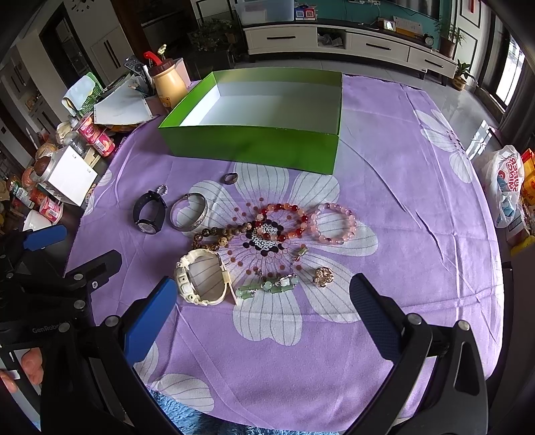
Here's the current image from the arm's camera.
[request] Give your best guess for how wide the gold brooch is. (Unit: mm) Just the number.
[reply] 22
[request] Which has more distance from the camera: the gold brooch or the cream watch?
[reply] cream watch
